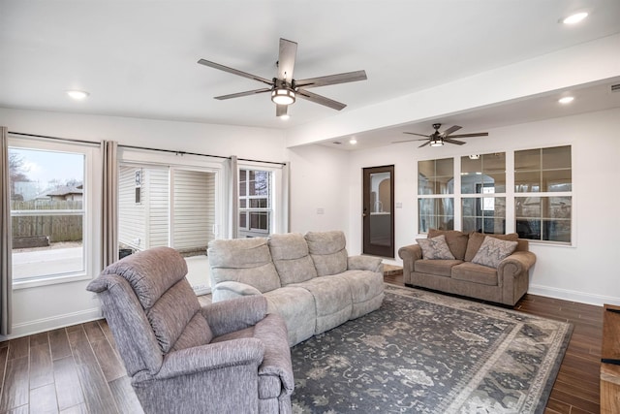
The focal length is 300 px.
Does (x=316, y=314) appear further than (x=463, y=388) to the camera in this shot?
Yes

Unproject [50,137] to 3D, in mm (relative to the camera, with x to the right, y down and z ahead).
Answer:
(-3018, -812, 3521)

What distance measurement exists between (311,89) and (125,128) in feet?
8.34

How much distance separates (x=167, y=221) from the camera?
4.60 metres

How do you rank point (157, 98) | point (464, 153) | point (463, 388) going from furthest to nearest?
point (464, 153) > point (157, 98) > point (463, 388)

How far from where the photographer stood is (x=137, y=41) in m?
2.29

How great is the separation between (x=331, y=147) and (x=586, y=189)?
433 centimetres

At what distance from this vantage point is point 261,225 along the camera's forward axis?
18.7 feet

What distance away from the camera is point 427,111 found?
360cm

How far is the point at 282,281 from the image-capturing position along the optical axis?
138 inches

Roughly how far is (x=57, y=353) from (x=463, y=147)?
629cm

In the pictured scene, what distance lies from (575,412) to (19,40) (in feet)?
15.2

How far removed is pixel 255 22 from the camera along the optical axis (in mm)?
2160

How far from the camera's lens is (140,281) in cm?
165

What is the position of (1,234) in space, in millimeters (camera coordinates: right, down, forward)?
(-3189, 280, 3125)

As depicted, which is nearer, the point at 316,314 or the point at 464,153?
the point at 316,314

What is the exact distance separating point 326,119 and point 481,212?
3.16 metres

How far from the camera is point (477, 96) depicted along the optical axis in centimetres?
321

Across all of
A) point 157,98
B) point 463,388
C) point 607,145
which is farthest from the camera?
point 607,145

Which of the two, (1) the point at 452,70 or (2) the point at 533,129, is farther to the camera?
(2) the point at 533,129

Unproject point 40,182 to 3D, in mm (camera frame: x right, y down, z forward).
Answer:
(-3181, -286, 3564)

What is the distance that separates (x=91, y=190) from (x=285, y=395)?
3.59m

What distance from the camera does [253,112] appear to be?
4.31 m
